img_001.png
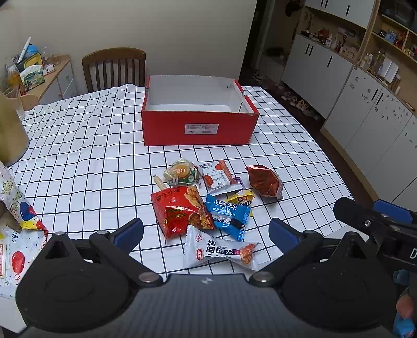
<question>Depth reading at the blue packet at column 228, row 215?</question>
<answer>35.2 centimeters</answer>
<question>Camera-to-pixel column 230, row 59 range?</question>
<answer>132.1 centimeters</answer>
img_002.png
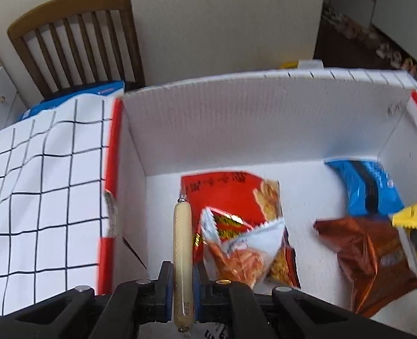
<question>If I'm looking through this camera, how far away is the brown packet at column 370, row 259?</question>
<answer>17.3 centimeters</answer>
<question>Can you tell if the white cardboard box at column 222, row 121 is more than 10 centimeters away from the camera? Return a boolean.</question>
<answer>True</answer>
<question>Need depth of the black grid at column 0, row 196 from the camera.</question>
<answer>27.1 centimeters</answer>
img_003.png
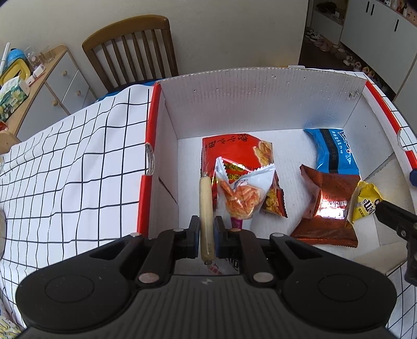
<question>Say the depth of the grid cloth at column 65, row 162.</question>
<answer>29.1 centimeters</answer>
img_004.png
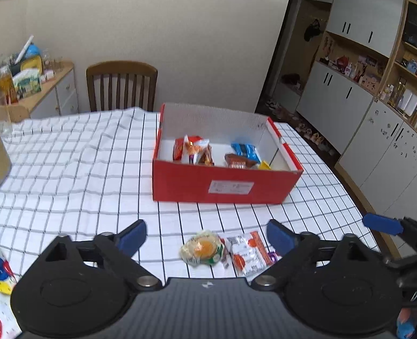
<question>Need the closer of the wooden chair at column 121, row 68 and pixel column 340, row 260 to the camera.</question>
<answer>Pixel column 340, row 260</answer>
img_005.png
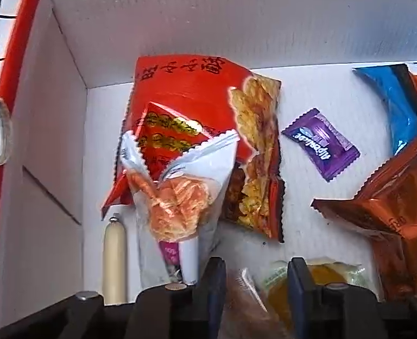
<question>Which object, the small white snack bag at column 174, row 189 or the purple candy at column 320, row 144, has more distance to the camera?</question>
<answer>The purple candy</answer>
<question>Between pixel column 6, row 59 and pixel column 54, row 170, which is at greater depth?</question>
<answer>Pixel column 54, row 170</answer>
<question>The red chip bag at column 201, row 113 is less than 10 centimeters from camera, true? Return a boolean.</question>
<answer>False</answer>
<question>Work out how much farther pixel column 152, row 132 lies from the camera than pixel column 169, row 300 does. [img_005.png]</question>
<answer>9.7 centimeters</answer>
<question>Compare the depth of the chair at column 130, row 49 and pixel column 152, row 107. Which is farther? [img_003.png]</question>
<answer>The chair at column 130, row 49</answer>
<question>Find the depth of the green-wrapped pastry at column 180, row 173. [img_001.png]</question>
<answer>39.8 centimeters</answer>
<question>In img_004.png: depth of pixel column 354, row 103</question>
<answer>164.4 centimeters</answer>
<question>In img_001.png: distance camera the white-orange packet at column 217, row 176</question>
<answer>40.7 centimeters</answer>
